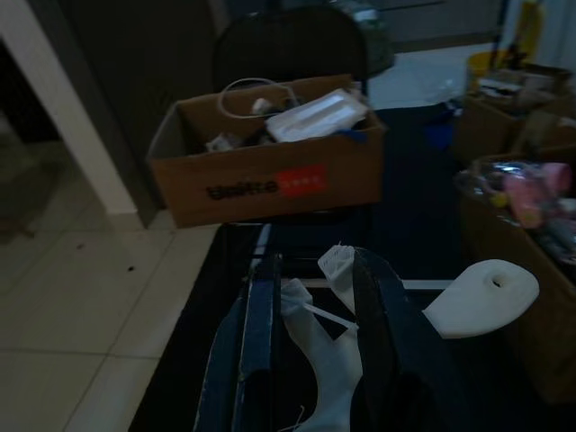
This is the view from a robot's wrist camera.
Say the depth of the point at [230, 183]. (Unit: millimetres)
724
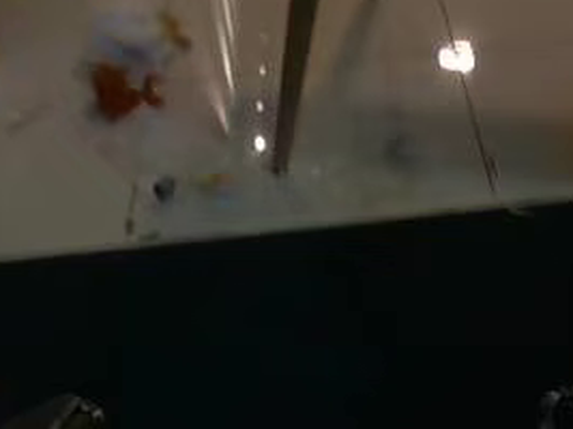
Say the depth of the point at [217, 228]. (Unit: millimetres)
1218
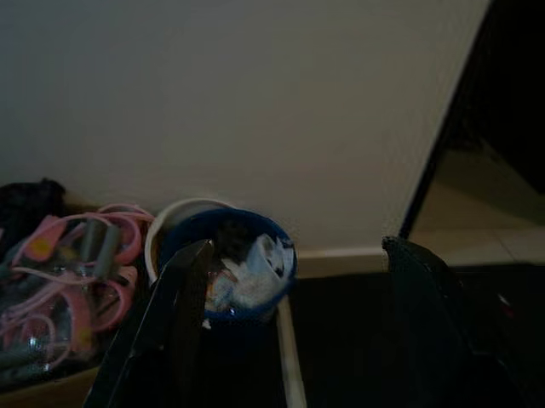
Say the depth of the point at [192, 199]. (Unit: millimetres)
810
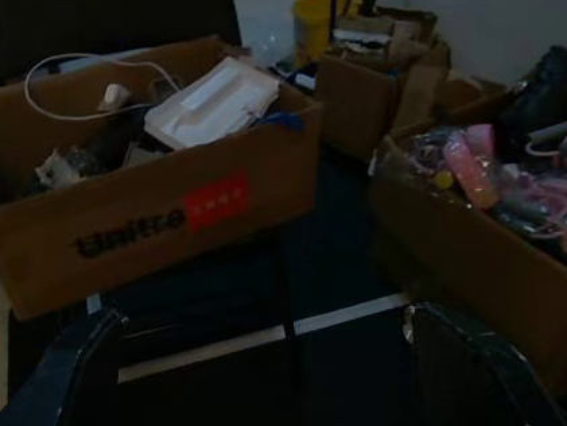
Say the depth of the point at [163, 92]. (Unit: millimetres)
788
